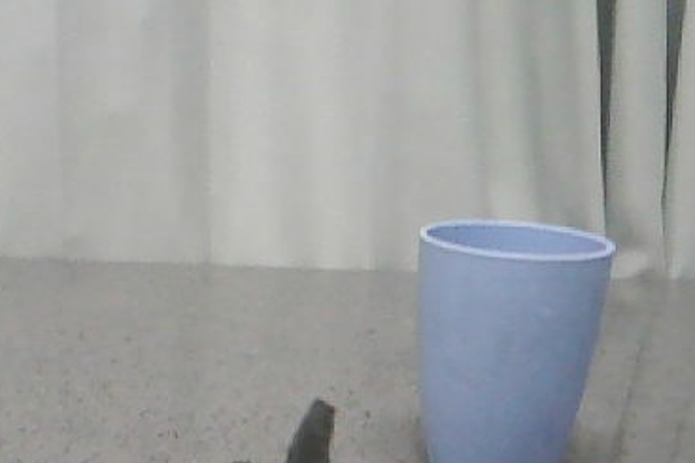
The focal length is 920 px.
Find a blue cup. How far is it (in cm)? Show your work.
Position in the image: (512, 291)
Edge pixels: (420, 360), (590, 360)
Apparent size = 590 − 420 = 170 px
Real size ≈ 6.8 cm
Distance = focal length × real size / apparent size = 920 × 6.8 / 170 = 36.8 cm
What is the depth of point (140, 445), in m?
0.43
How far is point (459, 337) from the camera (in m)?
0.37
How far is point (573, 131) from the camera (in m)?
0.76
